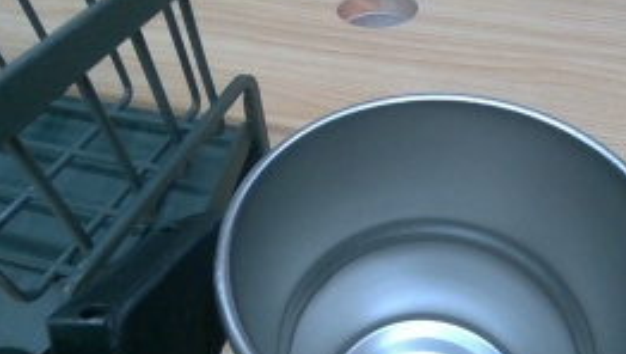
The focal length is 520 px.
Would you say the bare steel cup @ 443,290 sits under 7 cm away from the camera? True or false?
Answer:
false
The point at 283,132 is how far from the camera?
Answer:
24.5 cm
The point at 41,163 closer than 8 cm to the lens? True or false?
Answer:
false
